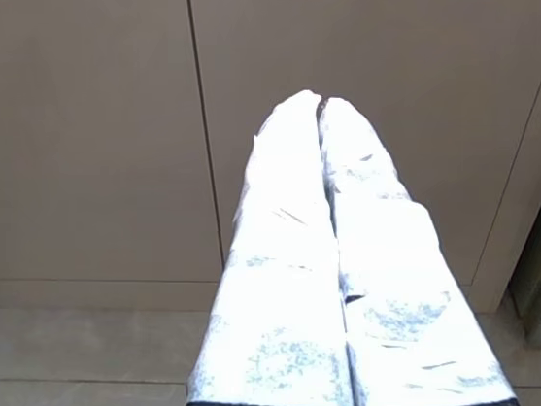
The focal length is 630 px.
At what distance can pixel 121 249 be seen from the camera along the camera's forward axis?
1.145 m

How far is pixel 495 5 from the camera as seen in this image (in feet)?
2.435

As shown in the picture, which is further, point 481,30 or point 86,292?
point 86,292

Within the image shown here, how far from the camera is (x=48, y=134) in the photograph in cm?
91.3

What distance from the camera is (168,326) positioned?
130.7 cm

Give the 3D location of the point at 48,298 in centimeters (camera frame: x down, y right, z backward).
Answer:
(19.1, -45.2, -129.3)

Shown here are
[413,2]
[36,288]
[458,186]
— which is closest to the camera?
[413,2]

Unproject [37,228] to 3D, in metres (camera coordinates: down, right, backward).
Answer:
(0.043, -0.405, -1.098)

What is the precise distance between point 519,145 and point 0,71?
2.407ft

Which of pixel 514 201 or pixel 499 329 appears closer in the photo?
pixel 514 201

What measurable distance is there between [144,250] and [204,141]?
0.310 m

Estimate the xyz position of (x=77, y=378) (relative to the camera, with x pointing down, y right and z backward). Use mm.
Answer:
(335, -374, -1243)

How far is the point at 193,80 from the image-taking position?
2.729 feet

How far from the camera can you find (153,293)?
1.263 m

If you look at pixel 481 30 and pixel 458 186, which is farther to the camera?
pixel 458 186

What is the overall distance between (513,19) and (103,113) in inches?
21.69

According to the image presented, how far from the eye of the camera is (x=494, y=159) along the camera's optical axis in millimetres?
950

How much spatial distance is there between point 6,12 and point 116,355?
0.746 metres

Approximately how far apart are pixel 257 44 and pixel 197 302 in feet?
2.129

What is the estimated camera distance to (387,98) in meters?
0.858

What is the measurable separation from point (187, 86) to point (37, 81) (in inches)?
7.91

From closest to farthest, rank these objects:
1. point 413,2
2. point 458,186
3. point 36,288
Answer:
point 413,2
point 458,186
point 36,288

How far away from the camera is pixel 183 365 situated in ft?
4.032
